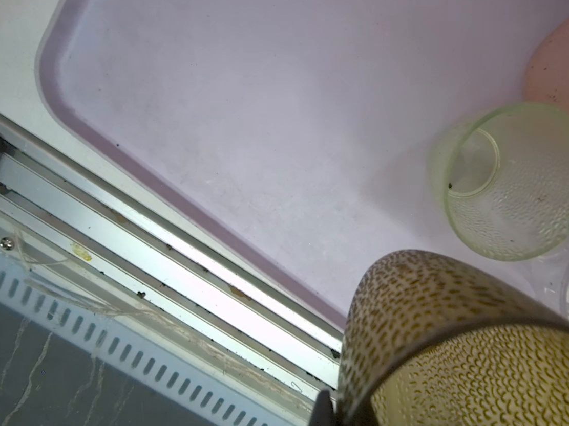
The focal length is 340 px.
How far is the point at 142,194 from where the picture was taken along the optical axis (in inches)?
10.83

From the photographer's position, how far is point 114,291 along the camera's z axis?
0.975ft

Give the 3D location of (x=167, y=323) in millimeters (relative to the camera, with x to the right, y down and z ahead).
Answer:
(-91, 84, 298)

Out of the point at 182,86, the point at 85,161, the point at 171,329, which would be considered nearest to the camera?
the point at 182,86

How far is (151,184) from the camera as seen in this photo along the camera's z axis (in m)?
0.27

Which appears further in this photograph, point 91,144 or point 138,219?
point 138,219

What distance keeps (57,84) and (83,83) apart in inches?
0.69

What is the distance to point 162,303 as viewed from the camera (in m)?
0.30

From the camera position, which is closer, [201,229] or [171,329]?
[201,229]

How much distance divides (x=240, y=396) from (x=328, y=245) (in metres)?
0.15

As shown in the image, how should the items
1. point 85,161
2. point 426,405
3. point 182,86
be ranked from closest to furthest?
point 426,405 < point 182,86 < point 85,161

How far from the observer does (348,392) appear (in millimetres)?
80

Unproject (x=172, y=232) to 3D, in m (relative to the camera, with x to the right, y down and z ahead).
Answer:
(-0.082, 0.014, 0.280)

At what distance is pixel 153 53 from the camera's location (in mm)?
246

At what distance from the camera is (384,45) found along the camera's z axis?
219 millimetres

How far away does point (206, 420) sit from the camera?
319 millimetres

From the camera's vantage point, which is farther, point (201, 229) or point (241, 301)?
point (241, 301)

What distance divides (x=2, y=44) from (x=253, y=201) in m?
0.19

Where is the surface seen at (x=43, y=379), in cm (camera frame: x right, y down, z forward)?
(-20.0, 13.2, 33.1)

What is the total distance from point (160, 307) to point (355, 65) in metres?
0.23

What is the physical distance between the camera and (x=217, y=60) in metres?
0.24

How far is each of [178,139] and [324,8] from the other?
129mm

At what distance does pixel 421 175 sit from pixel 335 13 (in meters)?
0.12
